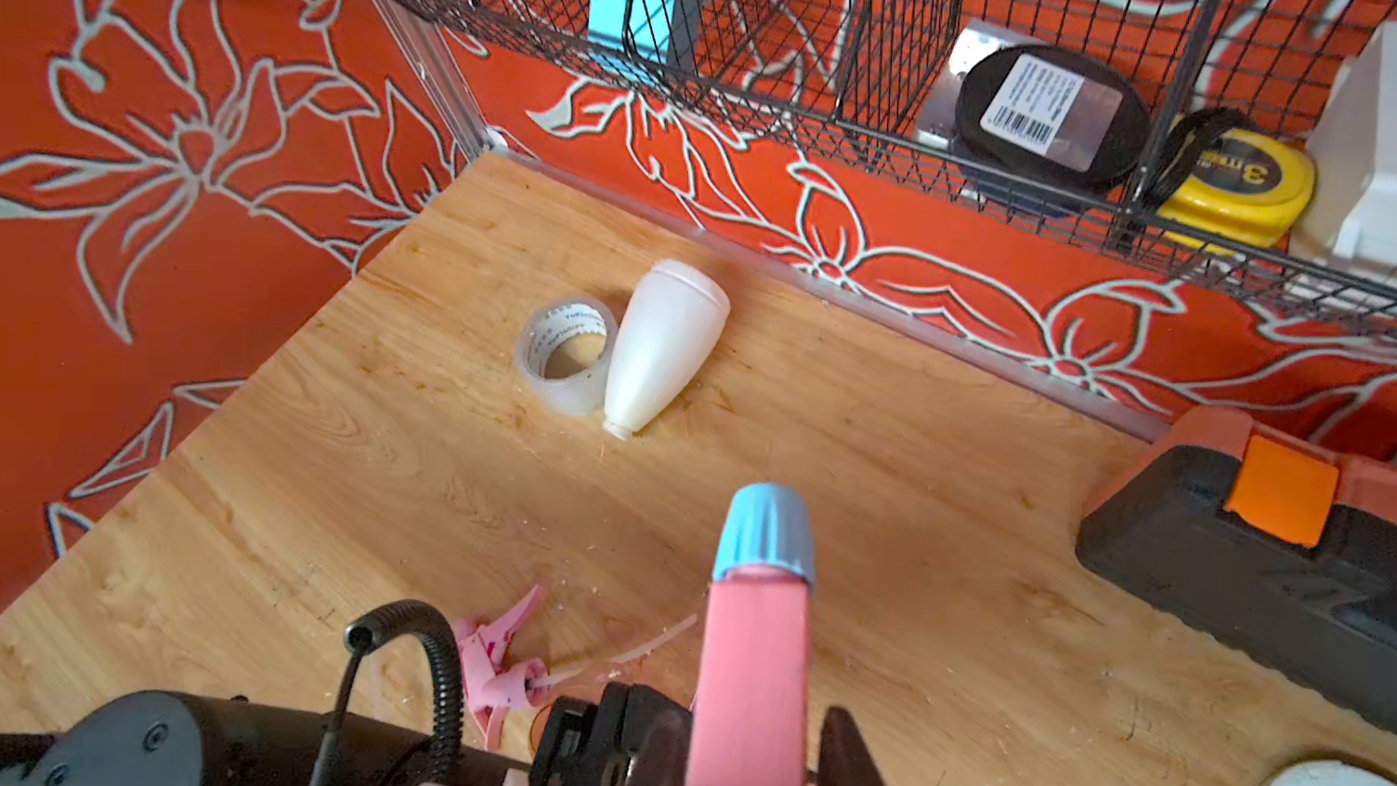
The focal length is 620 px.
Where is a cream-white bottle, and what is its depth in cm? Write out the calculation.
Location: (672, 327)
Edges: (615, 435), (698, 270)
Size in the image = √((698 − 615)² + (435 − 270)²) = 185 px
Physical size ≈ 14.9 cm
Distance from the camera = focal length × physical size ÷ size in the image = 620 × 14.9 ÷ 185 = 49.9 cm
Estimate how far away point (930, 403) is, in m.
0.539
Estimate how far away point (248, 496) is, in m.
0.573
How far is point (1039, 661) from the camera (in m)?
0.432
